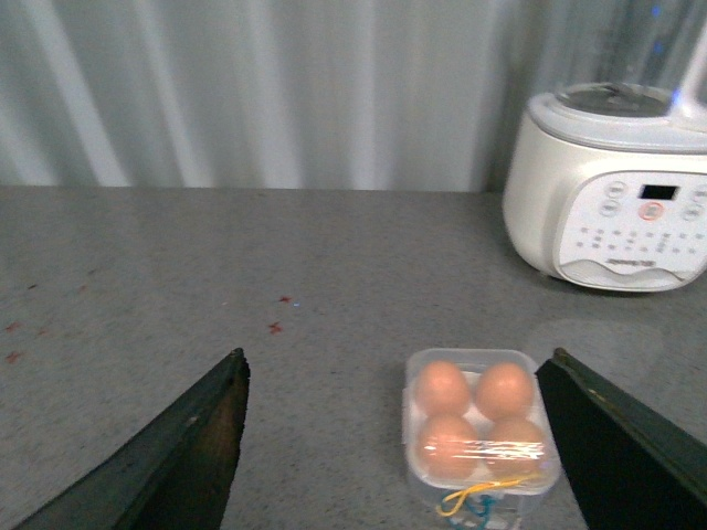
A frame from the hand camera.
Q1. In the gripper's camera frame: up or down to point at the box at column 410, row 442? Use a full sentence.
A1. In the camera picture, the jaws need to travel toward the box at column 410, row 442 by going down.

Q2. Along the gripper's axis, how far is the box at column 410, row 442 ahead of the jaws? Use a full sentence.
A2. The gripper's remaining advance to be level with the box at column 410, row 442 is 12.1 cm.

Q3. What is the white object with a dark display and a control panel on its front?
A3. It is a white countertop kitchen appliance.

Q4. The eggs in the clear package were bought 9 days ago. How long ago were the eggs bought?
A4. 9 days ago

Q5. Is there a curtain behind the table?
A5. Yes, a pale curtain hangs behind it.

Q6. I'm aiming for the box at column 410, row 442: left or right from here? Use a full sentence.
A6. Compared with the jaws, the box at column 410, row 442 is off to the right.

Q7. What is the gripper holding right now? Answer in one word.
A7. Nothing

